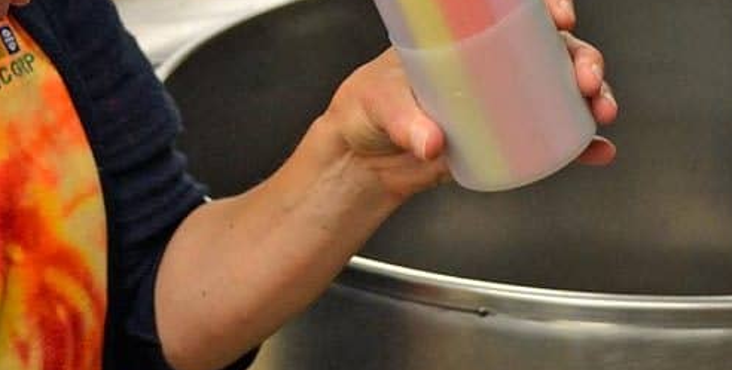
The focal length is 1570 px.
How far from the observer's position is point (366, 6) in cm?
135

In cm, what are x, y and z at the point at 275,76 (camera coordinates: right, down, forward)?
(-7, -9, 131)

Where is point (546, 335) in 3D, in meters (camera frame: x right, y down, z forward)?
(0.09, 0.08, 0.80)

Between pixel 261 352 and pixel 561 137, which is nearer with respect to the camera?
pixel 561 137

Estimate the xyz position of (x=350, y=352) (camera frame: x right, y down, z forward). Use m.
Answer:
(-0.01, 0.09, 0.88)

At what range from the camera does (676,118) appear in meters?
1.36

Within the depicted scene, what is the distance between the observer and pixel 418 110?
0.73m

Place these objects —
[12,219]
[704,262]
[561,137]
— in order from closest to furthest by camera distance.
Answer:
[561,137] → [12,219] → [704,262]

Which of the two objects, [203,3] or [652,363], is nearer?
[652,363]

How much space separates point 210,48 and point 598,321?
1.71 ft

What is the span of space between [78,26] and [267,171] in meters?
0.39

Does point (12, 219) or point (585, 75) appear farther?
point (12, 219)

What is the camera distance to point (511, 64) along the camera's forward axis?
67cm

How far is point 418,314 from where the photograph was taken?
2.74ft

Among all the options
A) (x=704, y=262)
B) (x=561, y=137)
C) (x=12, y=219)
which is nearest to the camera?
(x=561, y=137)

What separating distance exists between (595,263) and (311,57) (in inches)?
11.8

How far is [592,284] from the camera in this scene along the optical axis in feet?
4.30

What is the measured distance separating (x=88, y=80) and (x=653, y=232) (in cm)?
59

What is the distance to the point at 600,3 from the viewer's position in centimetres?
137

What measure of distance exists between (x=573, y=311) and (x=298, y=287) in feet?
0.60

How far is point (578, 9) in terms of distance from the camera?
1379 mm

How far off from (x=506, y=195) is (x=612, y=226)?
10 cm

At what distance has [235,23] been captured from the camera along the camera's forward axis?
1.25 metres
